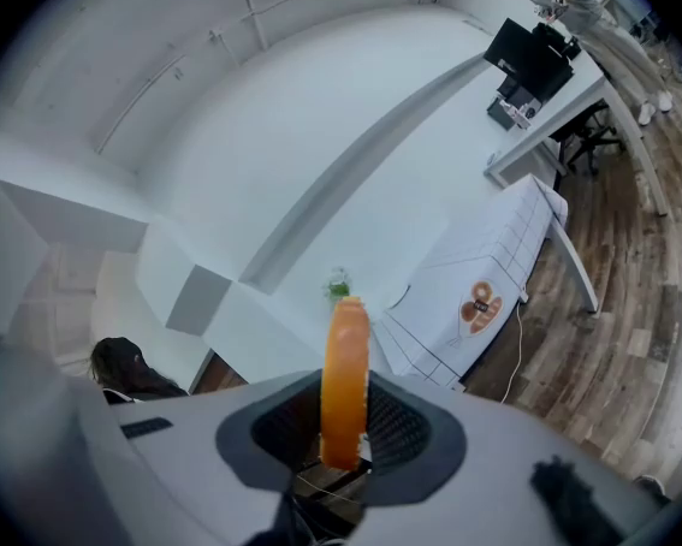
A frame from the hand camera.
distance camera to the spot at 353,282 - 0.986 metres.
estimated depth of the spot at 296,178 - 0.868 metres.
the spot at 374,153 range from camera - 1.020 metres.
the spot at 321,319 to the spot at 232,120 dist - 1.439 metres.
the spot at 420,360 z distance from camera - 0.470 metres.
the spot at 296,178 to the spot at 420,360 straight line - 0.960 metres.
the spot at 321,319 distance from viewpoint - 0.977 metres.
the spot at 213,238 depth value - 0.861 metres.
